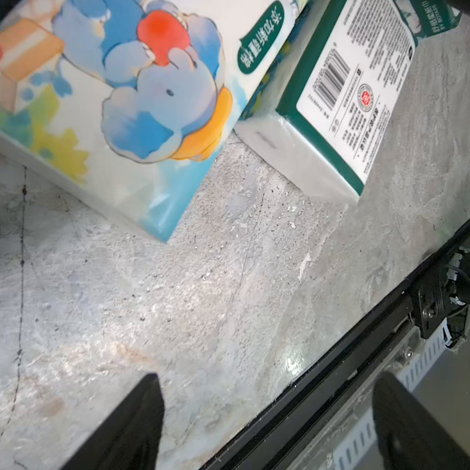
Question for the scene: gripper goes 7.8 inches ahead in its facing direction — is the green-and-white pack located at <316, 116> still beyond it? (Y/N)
N.

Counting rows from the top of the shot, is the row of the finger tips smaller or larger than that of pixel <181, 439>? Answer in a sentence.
The row number is smaller for the finger tips.

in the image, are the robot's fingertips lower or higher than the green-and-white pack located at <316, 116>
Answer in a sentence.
In the image, the robot's fingertips appear lower than the green-and-white pack located at <316, 116>.

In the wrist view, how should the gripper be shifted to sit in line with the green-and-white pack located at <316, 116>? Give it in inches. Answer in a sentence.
For a straight-on approach to the green-and-white pack located at <316, 116>, shift the end effector 1.2 inches right and 1.8 inches up.

